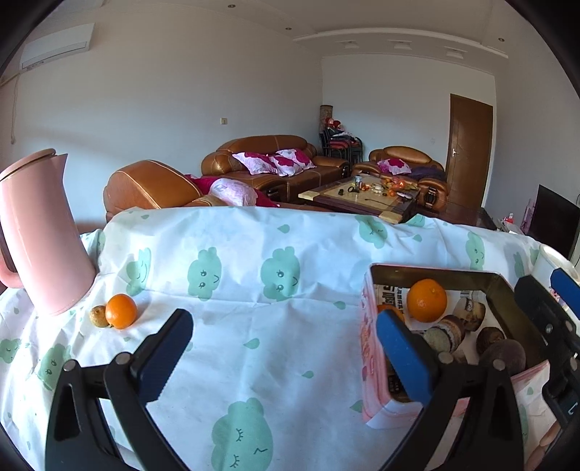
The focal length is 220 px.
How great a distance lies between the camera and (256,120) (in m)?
2.819

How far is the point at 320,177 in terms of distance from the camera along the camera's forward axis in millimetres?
2734

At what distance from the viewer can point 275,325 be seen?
20.3 cm

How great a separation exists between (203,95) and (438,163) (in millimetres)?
3693

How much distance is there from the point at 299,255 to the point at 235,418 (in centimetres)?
17.8

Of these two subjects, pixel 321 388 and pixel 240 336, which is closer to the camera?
pixel 321 388

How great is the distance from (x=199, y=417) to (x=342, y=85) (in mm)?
4982

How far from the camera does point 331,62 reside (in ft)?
10.967

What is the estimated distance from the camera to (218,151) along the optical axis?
7.934ft

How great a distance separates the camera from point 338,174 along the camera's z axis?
3.134 m

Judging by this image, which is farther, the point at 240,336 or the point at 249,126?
the point at 249,126

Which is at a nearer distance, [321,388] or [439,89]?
[321,388]

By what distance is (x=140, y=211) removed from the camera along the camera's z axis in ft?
0.965

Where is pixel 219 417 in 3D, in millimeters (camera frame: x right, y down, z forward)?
(-46, 123, 121)

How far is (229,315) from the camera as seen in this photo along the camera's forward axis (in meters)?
0.214

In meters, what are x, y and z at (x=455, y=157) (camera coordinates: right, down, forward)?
(3.162, -1.659, 2.895)

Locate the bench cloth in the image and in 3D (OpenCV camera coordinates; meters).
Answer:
[254,290], at (-0.032, 0.047, 0.242)

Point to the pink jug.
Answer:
(44, 236)

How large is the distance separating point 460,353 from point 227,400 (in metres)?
0.218
